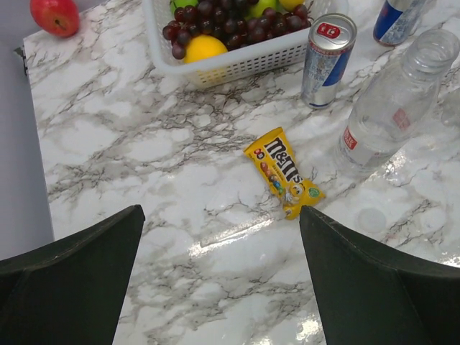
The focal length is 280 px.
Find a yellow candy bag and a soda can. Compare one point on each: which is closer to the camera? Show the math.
Yellow candy bag: pixel (270, 152), depth ~ 40.3 cm
Soda can: pixel (333, 31), depth ~ 31.1 cm
Depths: 31.1 < 40.3
Answer: soda can
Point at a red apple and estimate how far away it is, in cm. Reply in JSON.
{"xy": [56, 16], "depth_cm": 51.1}
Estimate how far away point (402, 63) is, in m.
0.208
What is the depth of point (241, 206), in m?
0.411
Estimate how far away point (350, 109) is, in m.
0.423
